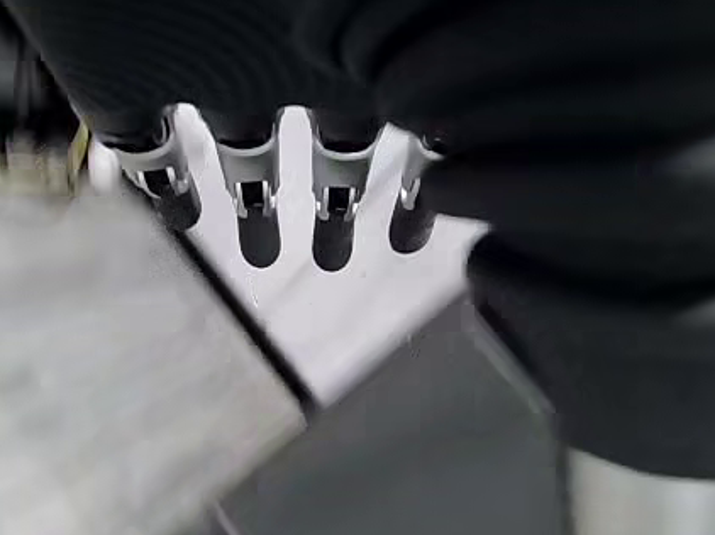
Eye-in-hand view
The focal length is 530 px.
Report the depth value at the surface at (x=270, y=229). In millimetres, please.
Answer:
176 millimetres
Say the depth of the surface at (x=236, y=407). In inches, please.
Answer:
35.0 inches
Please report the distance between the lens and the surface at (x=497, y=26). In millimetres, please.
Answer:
55 millimetres
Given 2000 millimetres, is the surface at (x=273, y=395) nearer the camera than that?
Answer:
Yes
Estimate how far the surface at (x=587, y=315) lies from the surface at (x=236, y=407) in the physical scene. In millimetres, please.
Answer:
891 millimetres
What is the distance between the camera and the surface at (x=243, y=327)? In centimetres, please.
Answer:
101.1 centimetres
